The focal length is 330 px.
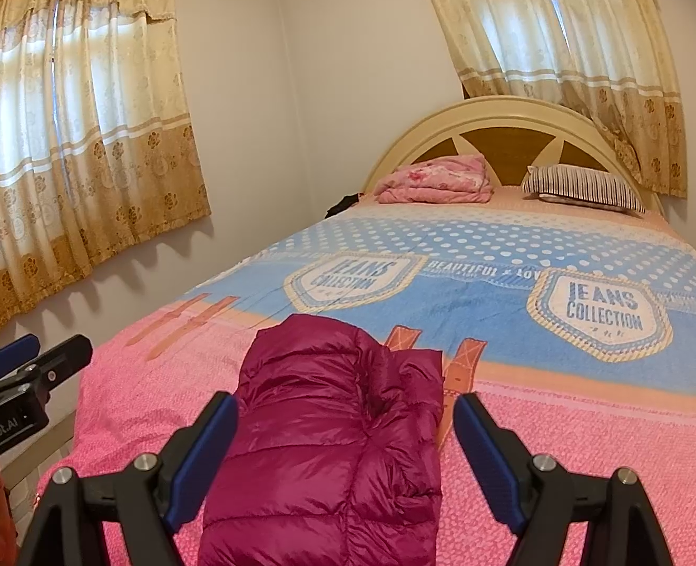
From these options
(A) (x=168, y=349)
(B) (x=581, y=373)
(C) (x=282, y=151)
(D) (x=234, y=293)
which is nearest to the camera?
(B) (x=581, y=373)

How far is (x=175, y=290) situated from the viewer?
1610mm

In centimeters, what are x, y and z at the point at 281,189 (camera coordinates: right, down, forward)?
(-46.8, -67.0, 220.9)

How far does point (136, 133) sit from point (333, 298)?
1408 mm

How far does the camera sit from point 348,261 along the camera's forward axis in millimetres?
883

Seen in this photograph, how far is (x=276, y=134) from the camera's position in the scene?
2093 mm

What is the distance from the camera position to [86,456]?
340 millimetres

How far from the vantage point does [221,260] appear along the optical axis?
73.25 inches

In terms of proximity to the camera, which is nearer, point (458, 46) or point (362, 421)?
point (362, 421)

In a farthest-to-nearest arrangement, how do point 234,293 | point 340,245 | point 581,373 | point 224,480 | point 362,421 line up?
point 340,245 → point 234,293 → point 581,373 → point 362,421 → point 224,480

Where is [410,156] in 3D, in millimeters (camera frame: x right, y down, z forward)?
(390, -798, 1905)

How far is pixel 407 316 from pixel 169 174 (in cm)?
147.2

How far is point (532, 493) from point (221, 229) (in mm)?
1989

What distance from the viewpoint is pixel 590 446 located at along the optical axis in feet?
0.823

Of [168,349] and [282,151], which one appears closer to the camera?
[168,349]

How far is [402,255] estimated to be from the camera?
34.06 inches

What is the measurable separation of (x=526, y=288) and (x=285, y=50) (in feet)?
8.052

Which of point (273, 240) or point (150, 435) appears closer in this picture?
point (150, 435)

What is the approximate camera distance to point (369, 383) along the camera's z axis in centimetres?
31.7

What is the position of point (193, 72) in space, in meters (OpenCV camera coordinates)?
(-0.897, -1.269, 1.453)

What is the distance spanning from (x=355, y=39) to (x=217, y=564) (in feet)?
8.142

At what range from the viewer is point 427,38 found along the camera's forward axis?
1.533 meters

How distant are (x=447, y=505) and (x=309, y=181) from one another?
2444 mm
